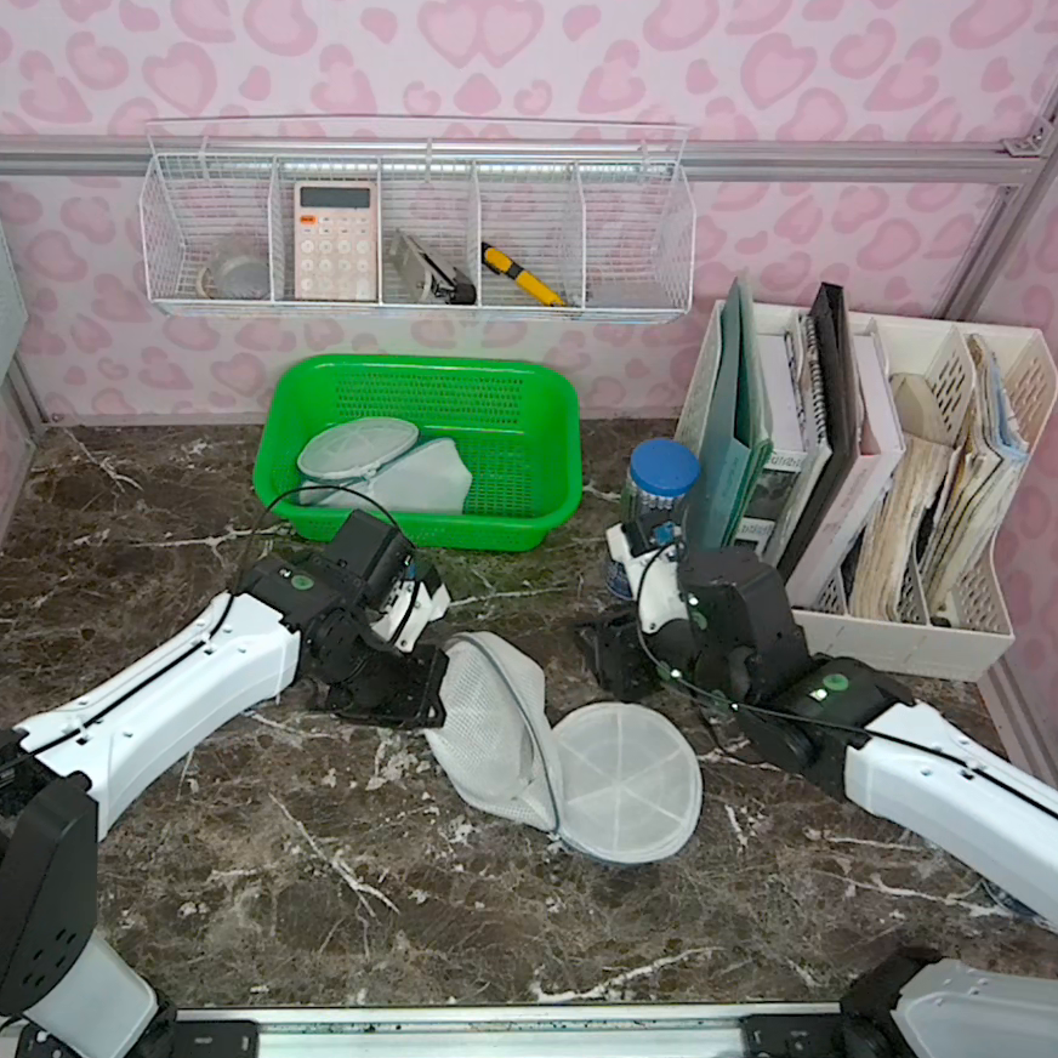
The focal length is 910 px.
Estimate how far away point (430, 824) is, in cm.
88.4
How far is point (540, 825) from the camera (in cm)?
85.6
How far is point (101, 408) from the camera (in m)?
1.272
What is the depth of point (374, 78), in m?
0.930
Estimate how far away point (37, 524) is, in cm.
113.4
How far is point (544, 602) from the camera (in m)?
1.046
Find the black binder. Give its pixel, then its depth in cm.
(832, 336), 86.5 cm
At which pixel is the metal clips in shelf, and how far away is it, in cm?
(426, 278), 90.9 cm
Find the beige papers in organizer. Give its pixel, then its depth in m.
(961, 447), 0.852 m
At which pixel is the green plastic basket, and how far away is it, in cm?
(466, 449), 119.7 cm
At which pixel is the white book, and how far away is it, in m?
(875, 392), 0.890 m
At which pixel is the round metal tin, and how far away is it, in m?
(242, 276), 0.946 m
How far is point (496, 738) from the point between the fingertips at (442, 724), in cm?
6.5
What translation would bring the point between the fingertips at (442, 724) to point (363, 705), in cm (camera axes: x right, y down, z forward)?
-6.6, -3.8, -8.6
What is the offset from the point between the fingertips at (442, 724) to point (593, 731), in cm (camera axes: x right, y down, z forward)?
15.8, 3.3, 10.4
